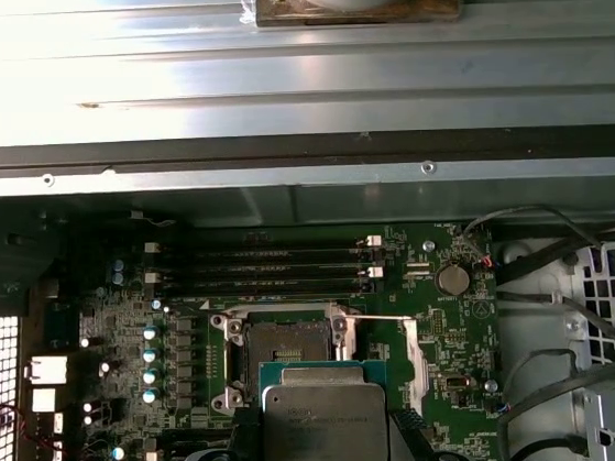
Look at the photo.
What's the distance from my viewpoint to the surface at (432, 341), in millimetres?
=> Roughly 293 millimetres.
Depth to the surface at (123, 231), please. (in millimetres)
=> Roughly 301 millimetres.
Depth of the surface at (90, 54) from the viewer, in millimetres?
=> Roughly 340 millimetres.
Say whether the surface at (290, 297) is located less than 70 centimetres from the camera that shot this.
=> Yes.
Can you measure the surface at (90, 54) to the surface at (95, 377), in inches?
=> Roughly 9.7 inches.
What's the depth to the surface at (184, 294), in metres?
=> Roughly 0.297 metres.
